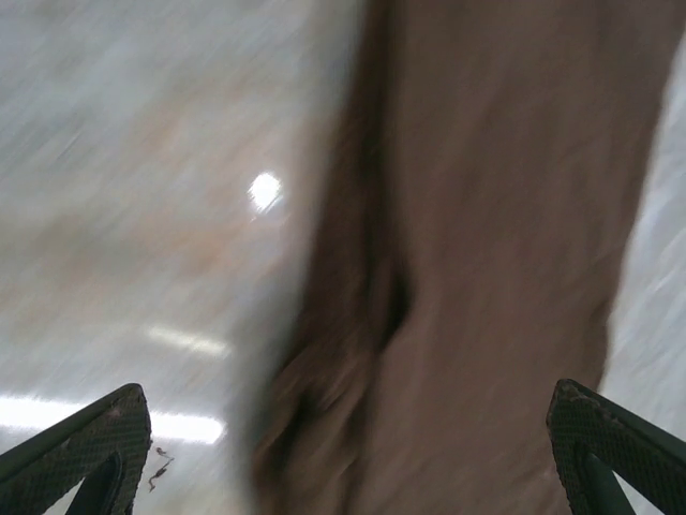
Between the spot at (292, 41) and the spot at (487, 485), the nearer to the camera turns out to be the spot at (292, 41).
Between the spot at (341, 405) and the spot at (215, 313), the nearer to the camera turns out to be the spot at (215, 313).
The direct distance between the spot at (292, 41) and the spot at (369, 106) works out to 4 centimetres.
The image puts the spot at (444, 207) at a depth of 19 centimetres.
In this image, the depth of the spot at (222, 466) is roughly 17 centimetres.
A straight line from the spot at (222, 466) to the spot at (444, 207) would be 14 centimetres long.
